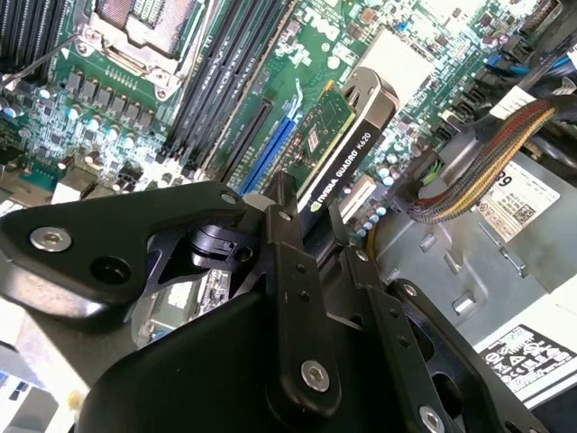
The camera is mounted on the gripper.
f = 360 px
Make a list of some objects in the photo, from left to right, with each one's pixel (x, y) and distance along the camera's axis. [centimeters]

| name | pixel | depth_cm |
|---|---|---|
| green computer motherboard | [129, 105] | 25.3 |
| blue expansion slot | [288, 124] | 27.0 |
| braided cable bundle | [483, 172] | 20.9 |

